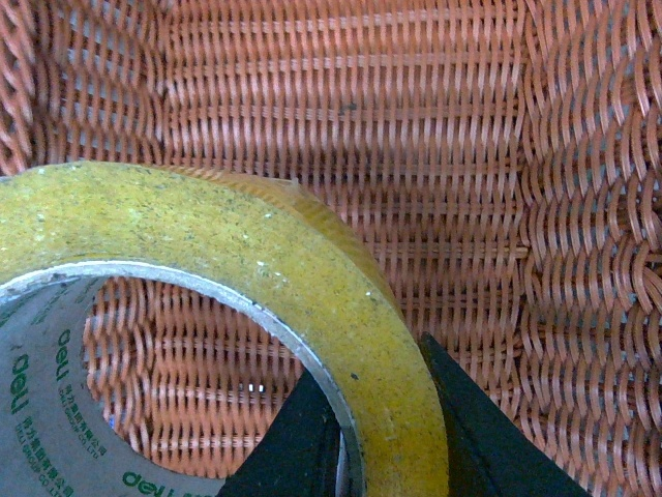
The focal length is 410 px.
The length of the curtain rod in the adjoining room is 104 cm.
(1) Tell me if the tape at (259, 269) is beyond 35 mm from the camera.
Solution: Yes
(2) The surface at (513, 218) and the tape at (259, 269): distance in millimeters? No need to be exact. Leave out the unit.
Solution: 149
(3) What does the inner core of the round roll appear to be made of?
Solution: Cardboard or paper
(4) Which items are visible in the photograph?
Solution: A large roll of yellowish tape, a woven brown basket and dark gripper fingers are visible.
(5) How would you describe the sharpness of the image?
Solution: The image is somewhat soft and grainy, although the main textures remain discernible.
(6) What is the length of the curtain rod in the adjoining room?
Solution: 104 cm
(7) In this image, is the surface at (32, 328) over 200 mm away from the camera?
Solution: No
